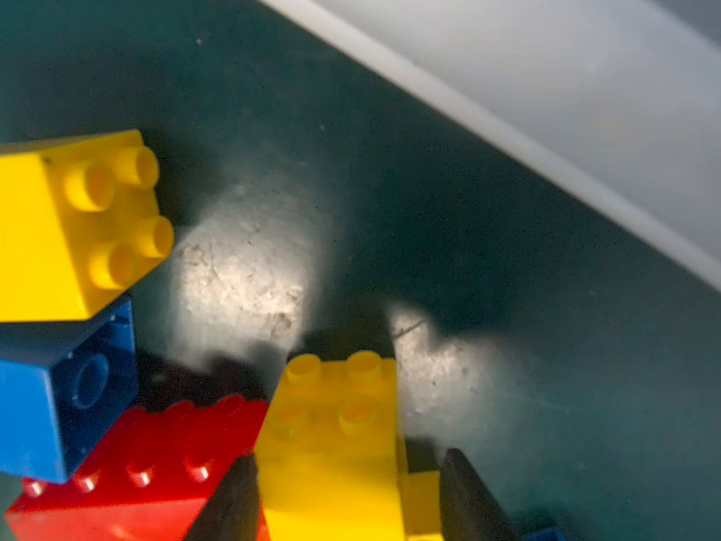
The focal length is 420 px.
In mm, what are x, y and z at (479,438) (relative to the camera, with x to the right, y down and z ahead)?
(34, 45, 129)

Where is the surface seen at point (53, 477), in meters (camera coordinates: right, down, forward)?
(-0.073, 0.045, 0.097)

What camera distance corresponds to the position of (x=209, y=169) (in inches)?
4.14

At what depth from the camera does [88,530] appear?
106mm

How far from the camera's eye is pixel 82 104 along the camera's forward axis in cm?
10.1

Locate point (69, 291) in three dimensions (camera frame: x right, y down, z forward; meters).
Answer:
(-0.059, 0.004, 0.083)

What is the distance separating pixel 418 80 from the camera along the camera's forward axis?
96 millimetres

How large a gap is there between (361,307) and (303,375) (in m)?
0.024

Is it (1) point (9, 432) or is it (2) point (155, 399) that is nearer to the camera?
(1) point (9, 432)

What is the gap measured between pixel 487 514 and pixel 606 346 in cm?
6.1

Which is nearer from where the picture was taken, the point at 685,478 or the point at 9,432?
the point at 9,432

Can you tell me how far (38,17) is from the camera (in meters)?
0.094

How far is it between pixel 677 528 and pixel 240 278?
14.7 cm

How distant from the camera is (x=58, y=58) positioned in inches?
3.83

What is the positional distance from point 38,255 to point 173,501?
2.40 inches

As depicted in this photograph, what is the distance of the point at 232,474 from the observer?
8.6 cm

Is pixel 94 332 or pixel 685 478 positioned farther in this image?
pixel 685 478

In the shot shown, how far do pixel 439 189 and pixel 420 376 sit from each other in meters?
0.050

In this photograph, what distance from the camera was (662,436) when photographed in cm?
12.5

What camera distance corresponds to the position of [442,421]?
0.127 metres

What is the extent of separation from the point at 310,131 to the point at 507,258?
57 mm
